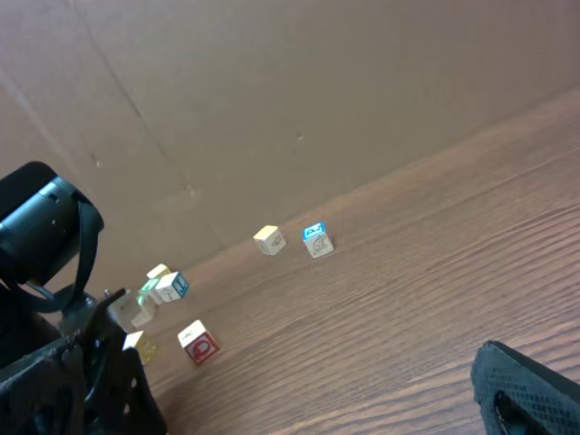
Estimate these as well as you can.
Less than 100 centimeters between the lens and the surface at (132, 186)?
Yes.

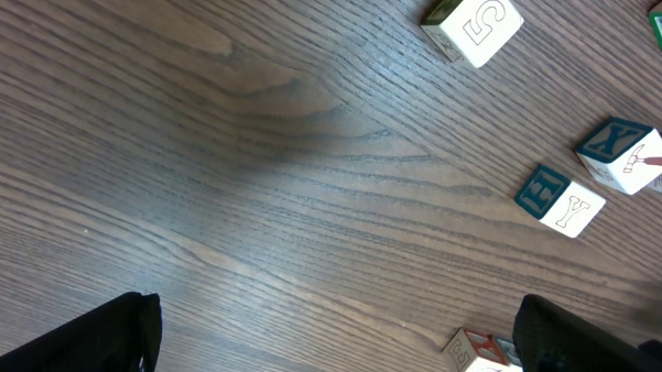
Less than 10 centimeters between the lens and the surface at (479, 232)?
No.

